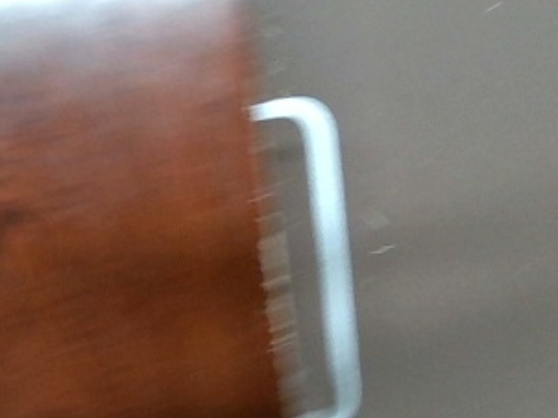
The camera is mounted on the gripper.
> In this photo, does point (307, 150) lie less than 0.3 m from the point the shot was taken from? Return a boolean.
false
> In this photo, does point (414, 61) lie less than 1 m from the point the shot was taken from? Return a boolean.
true
> In this photo, does point (294, 200) lie less than 0.32 m from the point the shot was taken from? Return a boolean.
false
> In this photo, does point (220, 56) lie less than 0.1 m from the point the shot was taken from? Return a boolean.
false
> In this photo, does point (496, 67) lie less than 1 m from the point the shot was taken from? Return a boolean.
true
